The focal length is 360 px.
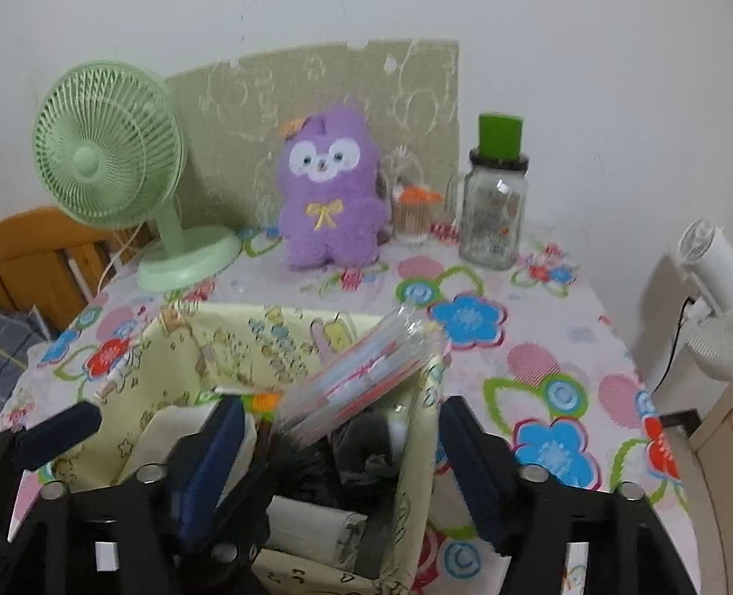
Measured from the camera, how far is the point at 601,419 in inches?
9.53

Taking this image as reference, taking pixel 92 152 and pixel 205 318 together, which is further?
pixel 92 152

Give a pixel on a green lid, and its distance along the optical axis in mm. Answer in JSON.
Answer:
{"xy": [500, 137], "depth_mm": 344}

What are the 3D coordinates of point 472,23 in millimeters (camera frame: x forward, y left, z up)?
(367, -153, 375)

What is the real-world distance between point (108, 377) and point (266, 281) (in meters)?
0.270

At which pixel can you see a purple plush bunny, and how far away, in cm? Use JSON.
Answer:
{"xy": [329, 198], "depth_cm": 41.4}

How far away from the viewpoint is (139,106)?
0.888ft

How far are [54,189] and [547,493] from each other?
1.717ft

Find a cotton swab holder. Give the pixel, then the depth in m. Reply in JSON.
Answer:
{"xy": [414, 215], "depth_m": 0.463}

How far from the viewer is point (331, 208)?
41.5 centimetres

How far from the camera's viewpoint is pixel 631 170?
1.484ft

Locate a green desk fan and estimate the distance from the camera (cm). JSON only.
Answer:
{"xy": [111, 168], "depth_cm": 29.3}

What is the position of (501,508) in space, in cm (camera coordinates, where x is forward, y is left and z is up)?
(6.5, -3.1, -4.6)

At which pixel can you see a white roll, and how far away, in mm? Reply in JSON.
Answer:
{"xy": [309, 530], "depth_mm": 128}

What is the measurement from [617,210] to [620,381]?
1.247 ft

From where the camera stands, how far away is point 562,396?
26.6cm

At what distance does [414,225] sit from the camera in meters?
0.475

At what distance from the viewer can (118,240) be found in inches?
21.76

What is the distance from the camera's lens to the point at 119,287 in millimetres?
452

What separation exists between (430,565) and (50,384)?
1.422ft

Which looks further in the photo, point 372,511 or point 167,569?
point 372,511

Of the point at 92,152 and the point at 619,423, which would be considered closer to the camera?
the point at 619,423

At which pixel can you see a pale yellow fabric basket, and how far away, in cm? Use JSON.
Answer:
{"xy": [418, 470], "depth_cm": 13.4}
